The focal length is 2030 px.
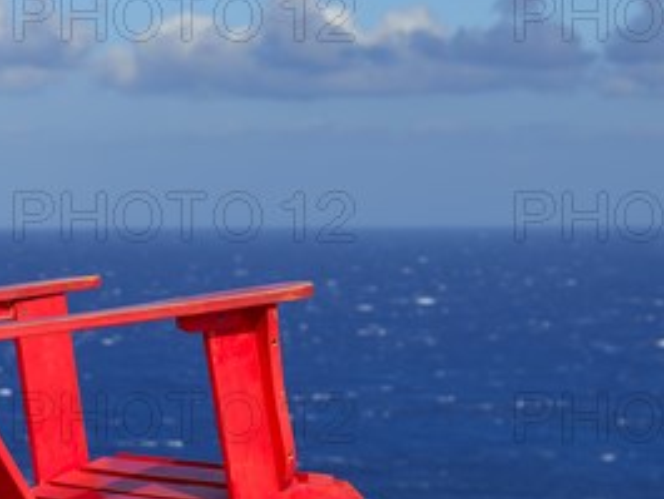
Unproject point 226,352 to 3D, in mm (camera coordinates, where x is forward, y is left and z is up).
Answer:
(3458, 180, -176)

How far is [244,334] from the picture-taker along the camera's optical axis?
3485 millimetres

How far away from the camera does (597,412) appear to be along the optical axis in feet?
166

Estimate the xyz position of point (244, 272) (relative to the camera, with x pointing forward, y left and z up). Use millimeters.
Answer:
(78488, 3397, -875)

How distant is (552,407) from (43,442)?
46.9 m

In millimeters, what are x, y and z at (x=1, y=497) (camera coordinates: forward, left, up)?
(3319, 545, -409)

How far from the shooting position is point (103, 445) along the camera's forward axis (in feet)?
105

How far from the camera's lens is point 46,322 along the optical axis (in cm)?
317

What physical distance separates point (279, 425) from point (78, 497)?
0.53 m

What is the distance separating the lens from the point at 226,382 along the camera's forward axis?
3443 millimetres

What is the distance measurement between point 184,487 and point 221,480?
2.9 inches

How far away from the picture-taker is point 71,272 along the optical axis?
6748 cm

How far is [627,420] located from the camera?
5390 cm

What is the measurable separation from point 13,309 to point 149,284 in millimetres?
64571

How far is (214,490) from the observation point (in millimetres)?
3737

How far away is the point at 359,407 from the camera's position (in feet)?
154

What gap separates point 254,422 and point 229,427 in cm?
6
